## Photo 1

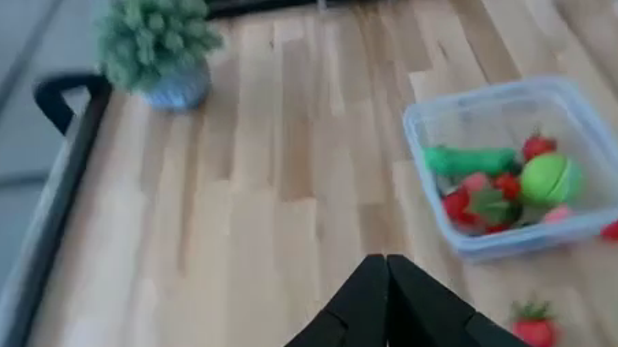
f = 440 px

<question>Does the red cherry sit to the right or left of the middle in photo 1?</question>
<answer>right</answer>
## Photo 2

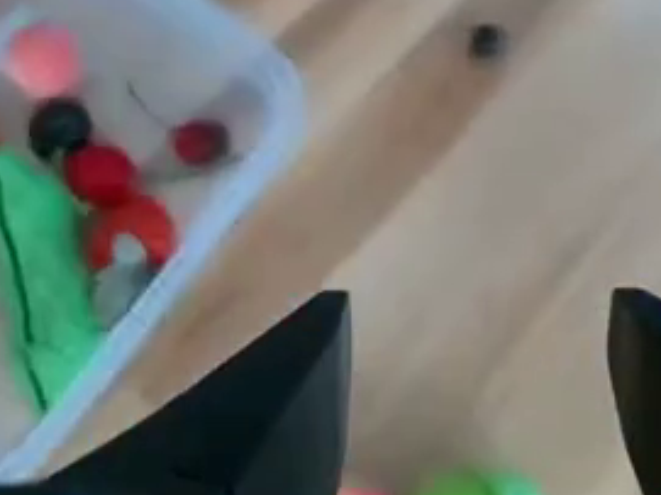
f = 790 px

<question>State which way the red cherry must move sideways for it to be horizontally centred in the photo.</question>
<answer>right</answer>
